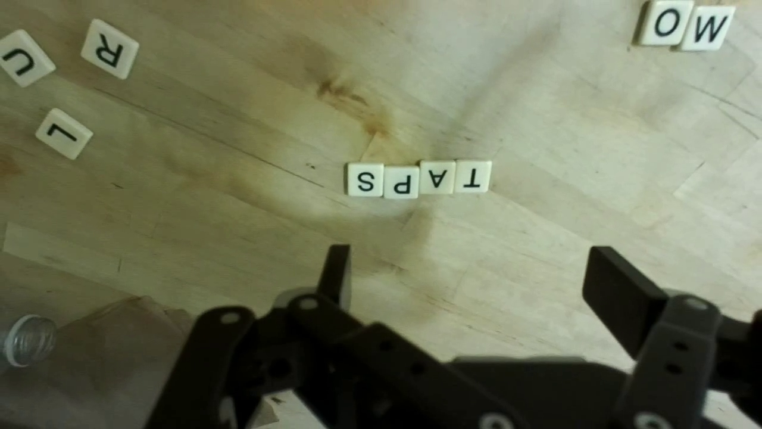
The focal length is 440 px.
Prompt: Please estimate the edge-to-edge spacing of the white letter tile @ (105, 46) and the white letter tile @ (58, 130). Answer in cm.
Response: 3.1

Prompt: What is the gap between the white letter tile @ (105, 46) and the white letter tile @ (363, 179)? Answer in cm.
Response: 10.6

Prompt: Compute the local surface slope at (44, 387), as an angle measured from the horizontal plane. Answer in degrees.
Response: 8

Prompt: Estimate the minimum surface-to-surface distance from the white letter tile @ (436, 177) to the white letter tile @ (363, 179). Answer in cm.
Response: 1.9

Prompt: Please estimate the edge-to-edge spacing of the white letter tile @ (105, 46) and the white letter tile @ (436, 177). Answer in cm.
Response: 13.9

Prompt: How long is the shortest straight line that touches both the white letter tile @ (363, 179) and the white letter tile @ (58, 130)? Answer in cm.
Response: 12.3

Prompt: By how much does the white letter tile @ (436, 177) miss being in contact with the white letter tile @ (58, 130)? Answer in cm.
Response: 16.0

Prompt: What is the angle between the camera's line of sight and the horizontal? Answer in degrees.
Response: 58

